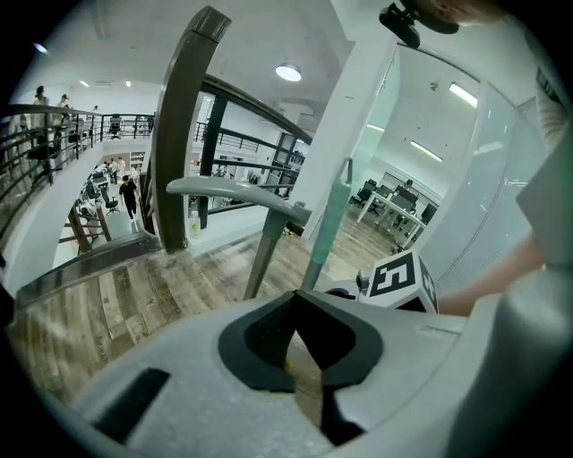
The camera is separated from point column 187, row 158 by 21.8 in.
The camera is separated from point column 177, row 310 by 18.3 in.
The camera is separated from point column 391, row 120 by 132.6 in.
The camera is separated from point column 223, row 298 by 24.8 in.
The camera is separated from point column 244, row 229 by 41.7 in.
The camera is separated from point column 376, row 165 by 174.3 in.
